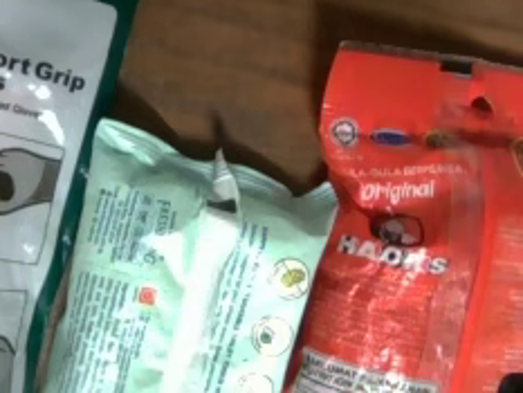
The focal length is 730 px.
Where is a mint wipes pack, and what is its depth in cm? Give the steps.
Location: (200, 241)
Opposite edges: (61, 319), (284, 379)
Size in pixels = √((284 − 61)² + (379 − 319)²) = 231 px
True size ≈ 7.2 cm
Depth = focal length × true size ÷ size in pixels = 730 × 7.2 ÷ 231 = 22.8 cm
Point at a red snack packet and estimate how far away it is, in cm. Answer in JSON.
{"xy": [474, 147], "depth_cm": 23.3}
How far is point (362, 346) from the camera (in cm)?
22.6
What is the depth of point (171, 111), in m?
0.25
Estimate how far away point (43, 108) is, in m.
0.23
